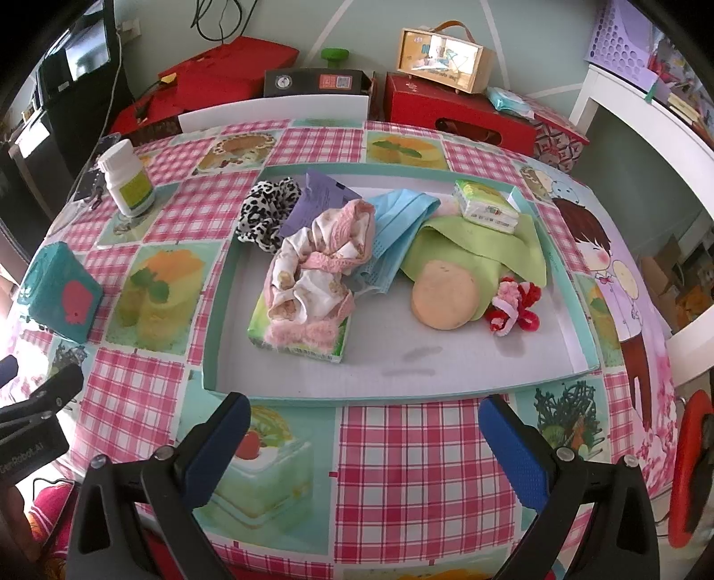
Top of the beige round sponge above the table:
0.04 metres
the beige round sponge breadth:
0.05 metres
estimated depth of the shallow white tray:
0.19 metres
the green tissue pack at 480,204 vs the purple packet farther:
The purple packet
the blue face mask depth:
0.19 metres
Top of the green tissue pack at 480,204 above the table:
0.06 metres
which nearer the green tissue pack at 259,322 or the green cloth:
The green tissue pack
